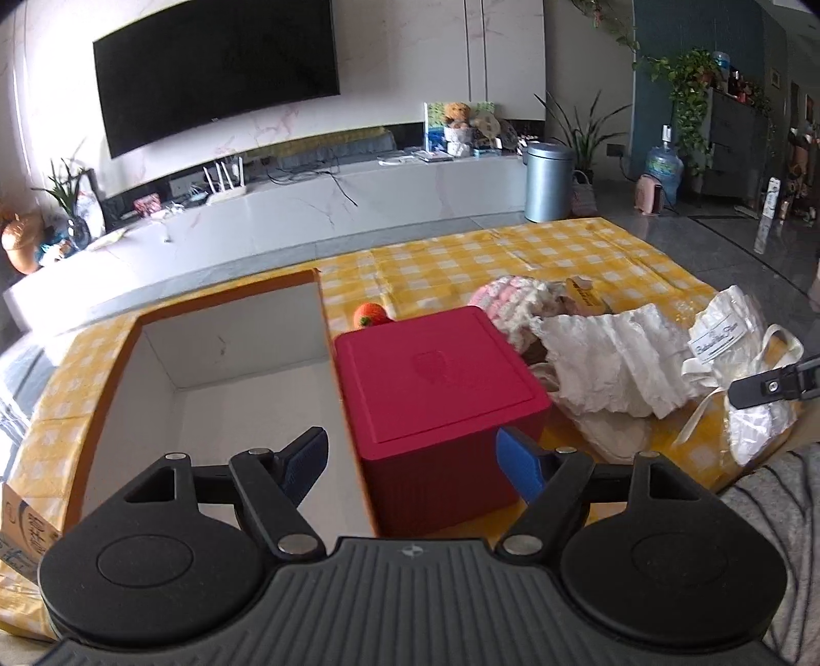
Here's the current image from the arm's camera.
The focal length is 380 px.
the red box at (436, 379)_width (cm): 11.6
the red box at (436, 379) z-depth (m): 0.236
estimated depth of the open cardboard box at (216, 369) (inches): 15.5
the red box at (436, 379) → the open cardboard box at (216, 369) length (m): 0.285
